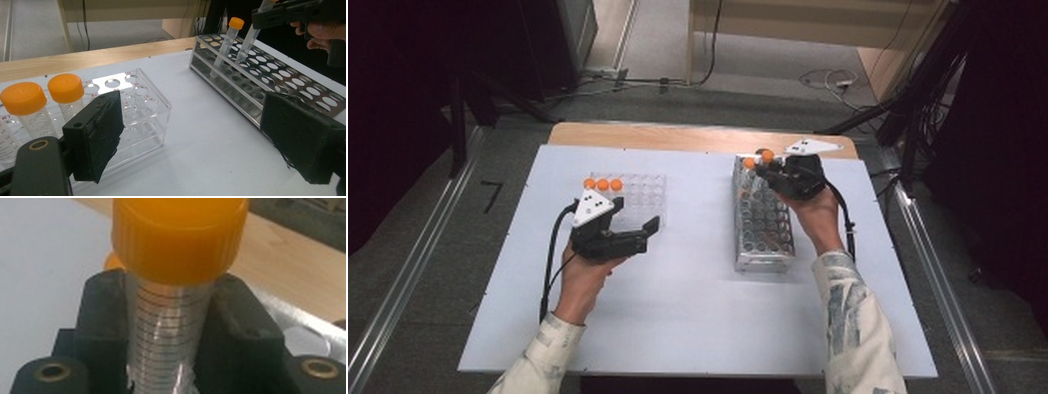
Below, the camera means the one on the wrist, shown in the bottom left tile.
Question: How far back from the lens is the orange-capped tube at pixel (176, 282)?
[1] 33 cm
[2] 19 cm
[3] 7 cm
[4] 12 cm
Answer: 3

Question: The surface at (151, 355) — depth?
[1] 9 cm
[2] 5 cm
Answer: 1

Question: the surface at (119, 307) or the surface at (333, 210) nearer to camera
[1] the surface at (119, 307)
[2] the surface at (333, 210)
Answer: 1

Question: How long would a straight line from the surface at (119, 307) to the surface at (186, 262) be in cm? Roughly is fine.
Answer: 2 cm

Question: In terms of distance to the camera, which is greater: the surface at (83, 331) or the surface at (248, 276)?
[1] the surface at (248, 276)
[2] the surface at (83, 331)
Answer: 1

